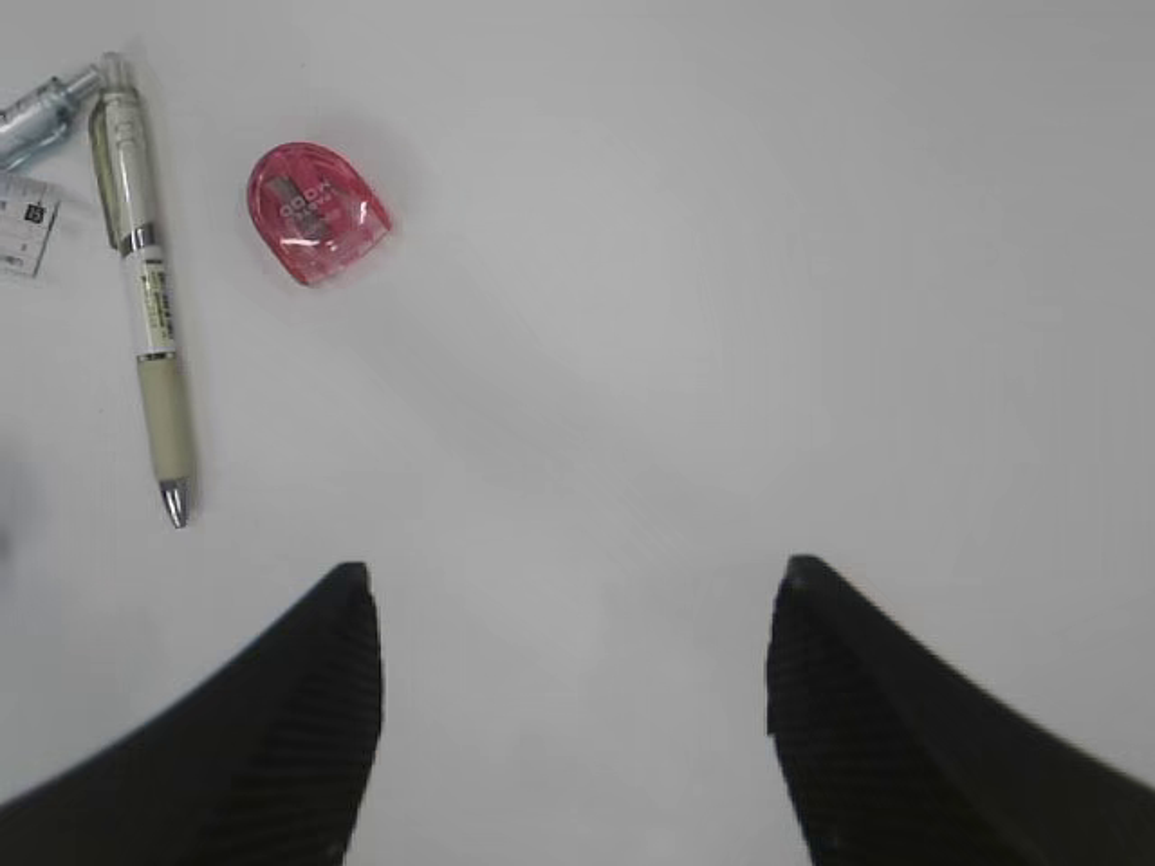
Prompt: Grasp planning: width of the pink pencil sharpener @ column 320, row 215? In m, please.
Response: Approximately 0.036 m

Prompt: What's the distance from my viewpoint to the cream pen @ column 147, row 307? In m, please.
Response: Approximately 0.277 m

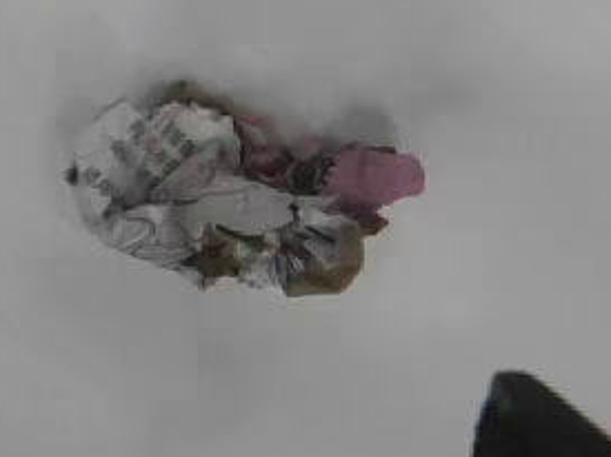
Prompt: Grasp planning: width of the crumpled paper ball @ column 234, row 194? In m, please.
Response: Approximately 0.034 m

Prompt: What's the distance from my viewpoint to the crumpled paper ball @ column 234, row 194? In m, please.
Response: Approximately 0.193 m

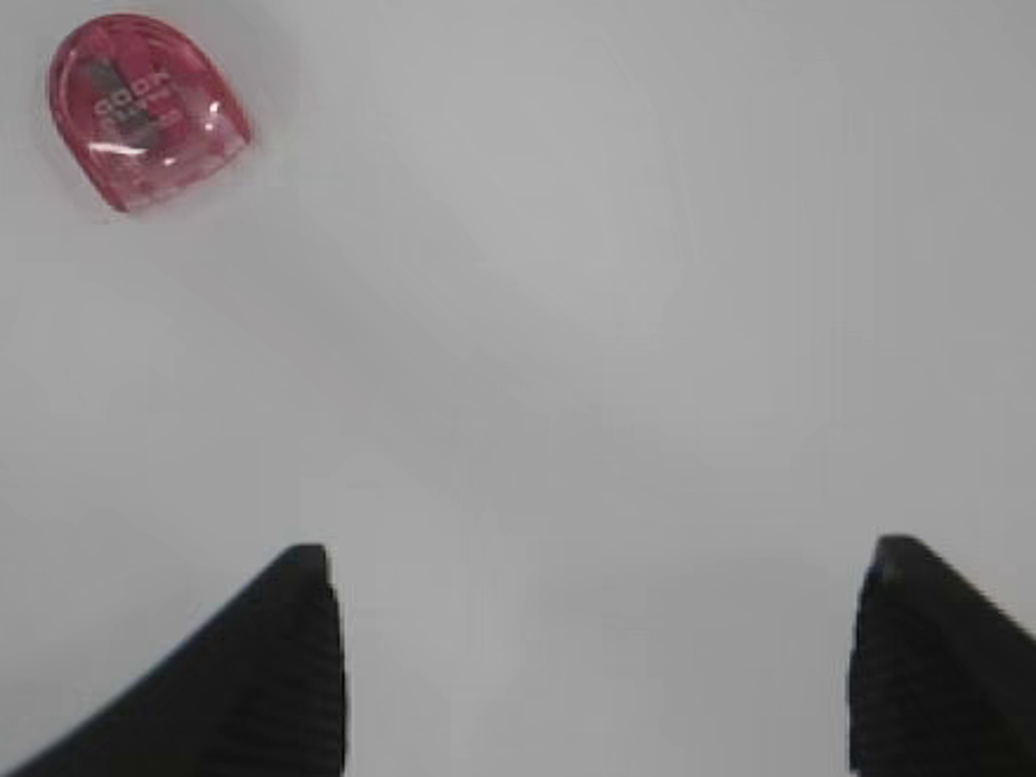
Prompt: Grasp planning: width of the red pencil sharpener @ column 145, row 116? In m, please.
Response: Approximately 0.037 m

Prompt: What's the distance from my viewpoint to the red pencil sharpener @ column 145, row 116? In m, please.
Response: Approximately 0.265 m

